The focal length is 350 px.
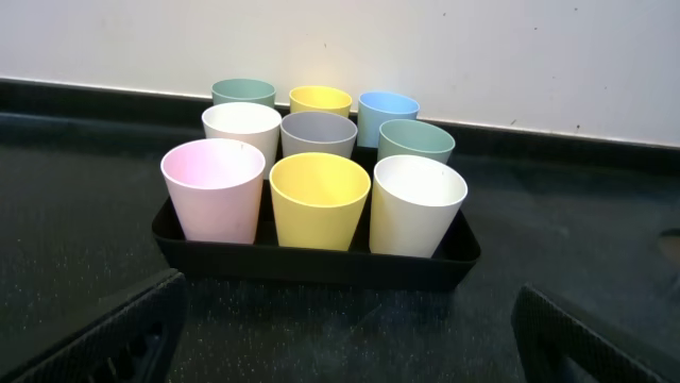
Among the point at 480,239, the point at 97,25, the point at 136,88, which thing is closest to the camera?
the point at 480,239

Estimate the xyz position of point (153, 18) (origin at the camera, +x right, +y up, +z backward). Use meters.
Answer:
(-0.216, 0.210, -0.413)

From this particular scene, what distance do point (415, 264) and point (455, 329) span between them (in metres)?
0.059

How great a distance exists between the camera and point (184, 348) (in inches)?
8.88

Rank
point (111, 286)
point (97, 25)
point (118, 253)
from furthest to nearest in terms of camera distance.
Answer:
1. point (97, 25)
2. point (118, 253)
3. point (111, 286)

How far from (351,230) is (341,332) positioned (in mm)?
74

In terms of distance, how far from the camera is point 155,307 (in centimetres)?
8.8

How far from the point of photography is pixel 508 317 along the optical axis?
275 mm

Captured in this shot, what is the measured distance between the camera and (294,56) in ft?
1.436

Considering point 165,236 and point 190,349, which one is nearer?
point 190,349

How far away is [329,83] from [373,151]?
0.136 m

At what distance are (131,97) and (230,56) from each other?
146 millimetres

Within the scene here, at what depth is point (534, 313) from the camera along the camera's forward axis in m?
0.082

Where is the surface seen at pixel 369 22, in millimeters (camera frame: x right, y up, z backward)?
(45, 207, -418)

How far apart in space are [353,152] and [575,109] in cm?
34.7

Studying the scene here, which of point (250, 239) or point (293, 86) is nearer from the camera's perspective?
point (250, 239)

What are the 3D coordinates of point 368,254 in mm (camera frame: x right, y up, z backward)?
(26, -45, -252)

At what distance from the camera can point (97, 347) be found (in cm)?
7.0

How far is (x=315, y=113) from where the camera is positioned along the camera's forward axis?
1.145 feet

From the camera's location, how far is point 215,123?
0.340 metres

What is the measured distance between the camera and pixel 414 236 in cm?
25.9

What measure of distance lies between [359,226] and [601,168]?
0.435 m

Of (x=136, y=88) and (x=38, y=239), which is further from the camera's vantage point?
(x=136, y=88)
